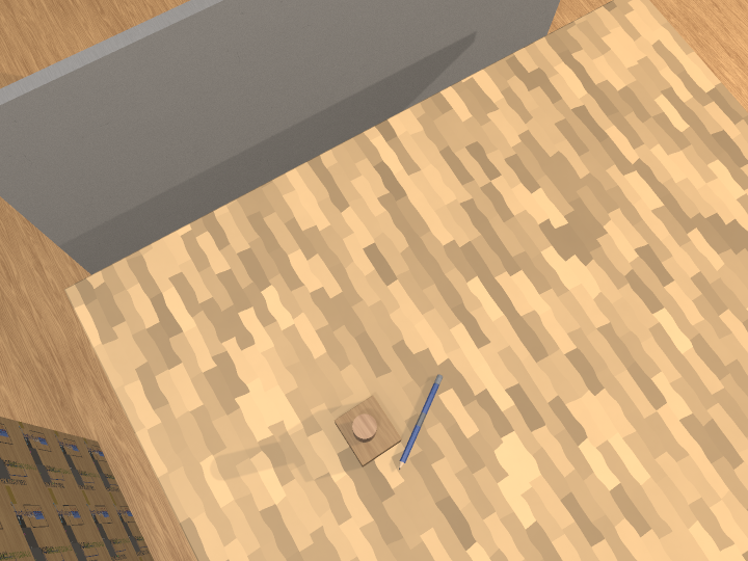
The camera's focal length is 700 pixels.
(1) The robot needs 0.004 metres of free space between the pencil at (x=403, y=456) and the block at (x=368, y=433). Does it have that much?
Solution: yes
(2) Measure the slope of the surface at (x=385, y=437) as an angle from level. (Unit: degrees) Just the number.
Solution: 0
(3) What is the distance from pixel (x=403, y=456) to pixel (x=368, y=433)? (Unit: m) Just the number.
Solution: 0.086
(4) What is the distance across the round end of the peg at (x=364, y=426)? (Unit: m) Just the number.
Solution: 0.028
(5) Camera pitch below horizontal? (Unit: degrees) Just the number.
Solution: 72
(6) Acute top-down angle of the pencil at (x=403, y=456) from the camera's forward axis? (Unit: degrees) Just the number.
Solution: 23
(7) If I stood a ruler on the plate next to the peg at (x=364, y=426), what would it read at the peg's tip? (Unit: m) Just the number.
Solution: 0.045
